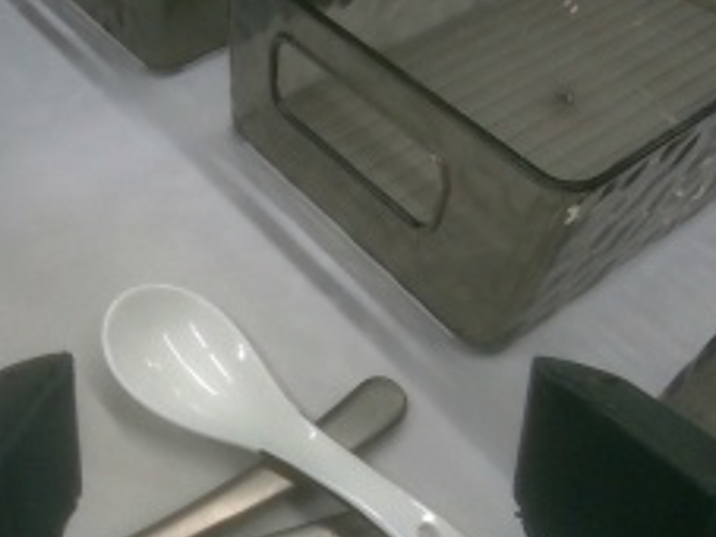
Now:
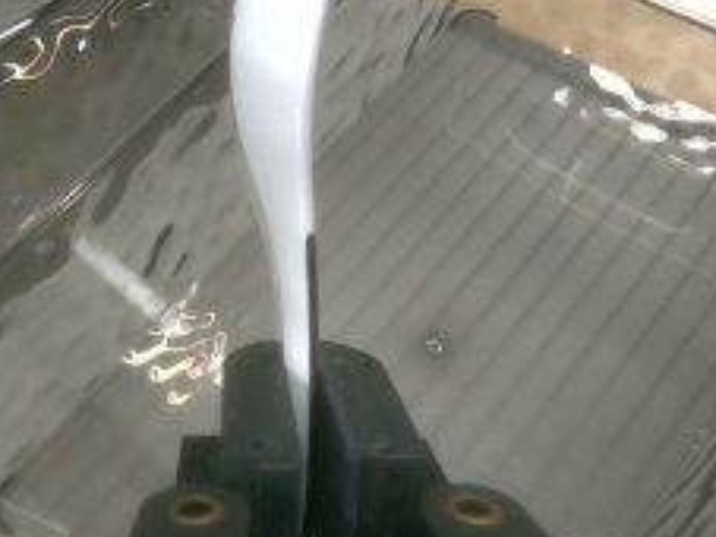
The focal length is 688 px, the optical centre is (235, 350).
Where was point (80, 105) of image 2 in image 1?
out of view
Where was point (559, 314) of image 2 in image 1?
[653, 100]
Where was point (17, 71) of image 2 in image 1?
out of view
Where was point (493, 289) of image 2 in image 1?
[607, 80]
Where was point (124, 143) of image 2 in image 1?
out of view
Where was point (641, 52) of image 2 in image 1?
out of view
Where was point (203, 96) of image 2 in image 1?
out of view
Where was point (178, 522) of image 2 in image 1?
on the gripper
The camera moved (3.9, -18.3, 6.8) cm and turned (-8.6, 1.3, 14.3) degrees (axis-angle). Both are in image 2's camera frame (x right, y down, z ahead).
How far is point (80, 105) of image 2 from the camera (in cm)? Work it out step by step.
Same point in image 1: out of view, so can't triangulate
Depth by eye ~ 20.9 cm
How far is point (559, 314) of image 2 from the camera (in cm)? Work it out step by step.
Same point in image 1: (653, 100)
Lens distortion: small
Without the rotation = (653, 100) rotated by (8.6, -1.3, -14.3) degrees = (572, -123)
Parallax in y = -123 - 314 = -437 px
Pixels from centre = -123 - 350 = -473 px
Depth = (focal length * move down - pixels from centre * move ahead) / parallax = (688 * (-18.3) - (-473) * 6.8) / (-437) = (-12590.4 - (-3216.4)) / (-437) = -9374 / (-437) = 21.5 cm
